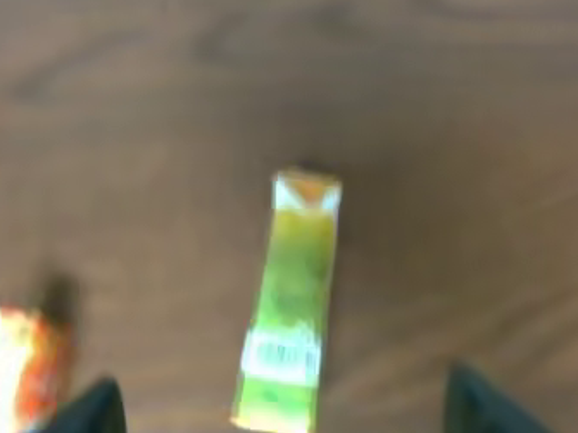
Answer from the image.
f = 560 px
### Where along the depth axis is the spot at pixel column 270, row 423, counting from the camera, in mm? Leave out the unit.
277

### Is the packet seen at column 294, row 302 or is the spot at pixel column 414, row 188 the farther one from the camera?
spot at pixel column 414, row 188

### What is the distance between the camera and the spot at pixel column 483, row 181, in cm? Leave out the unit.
36.9

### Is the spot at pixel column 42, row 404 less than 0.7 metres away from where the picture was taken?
Yes.

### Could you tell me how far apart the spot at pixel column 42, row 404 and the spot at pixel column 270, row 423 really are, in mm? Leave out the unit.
122

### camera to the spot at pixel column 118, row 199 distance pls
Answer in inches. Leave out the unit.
14.3

